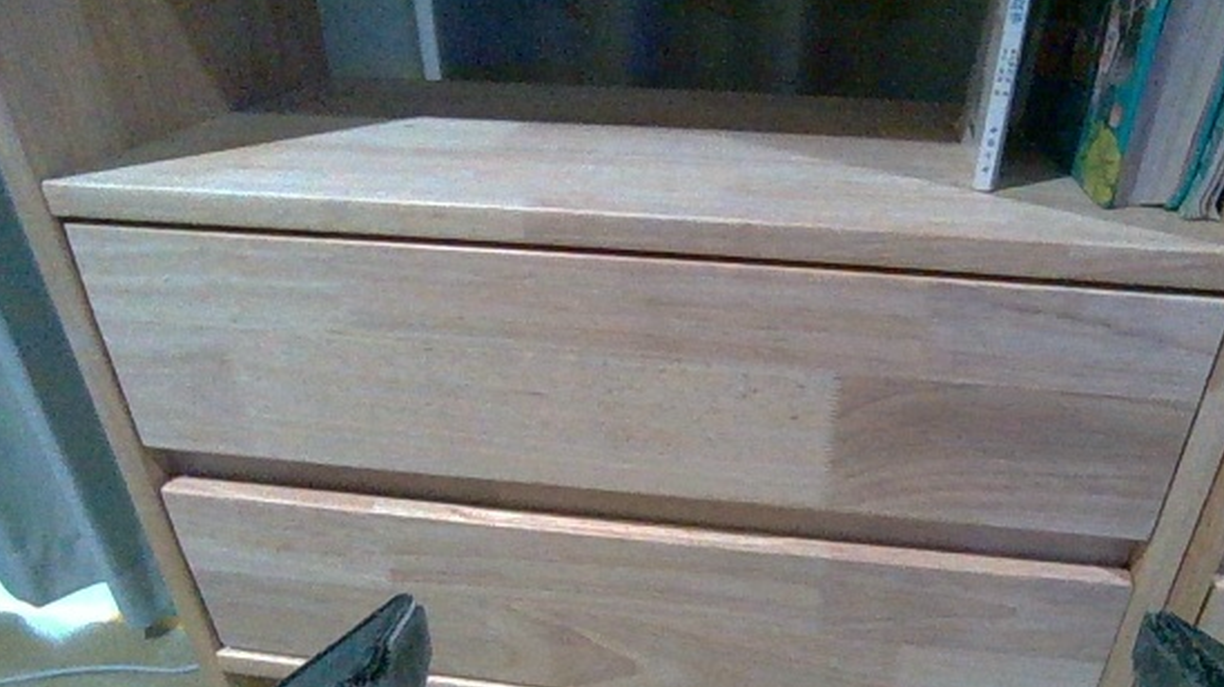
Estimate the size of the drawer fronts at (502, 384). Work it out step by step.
Actual size ≈ 54.2 cm
Endpoints: (112, 358), (1187, 431)
Size in pixels = √((1187 − 112)² + (431 − 358)²) = 1077 px
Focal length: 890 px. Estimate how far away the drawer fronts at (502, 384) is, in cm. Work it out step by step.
Distance = focal length × actual size / size in pixels = 890 × 54.2 / 1077 = 44.8 cm
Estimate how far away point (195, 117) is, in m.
0.545
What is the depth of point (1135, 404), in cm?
40.0
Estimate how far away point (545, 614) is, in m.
0.519
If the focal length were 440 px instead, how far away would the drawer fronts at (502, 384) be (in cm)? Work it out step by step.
Distance = focal length × actual size / size in pixels = 440 × 54.2 / 1077 = 22.1 cm
